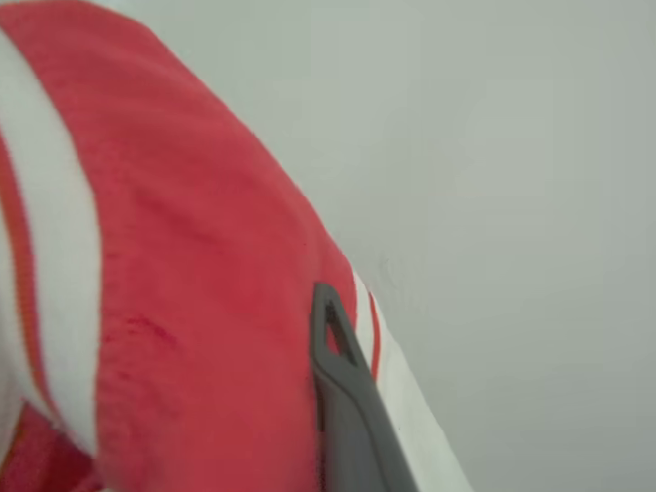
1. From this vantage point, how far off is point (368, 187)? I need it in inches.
24 in
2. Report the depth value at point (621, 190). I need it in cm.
45 cm
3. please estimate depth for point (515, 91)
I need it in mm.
488 mm
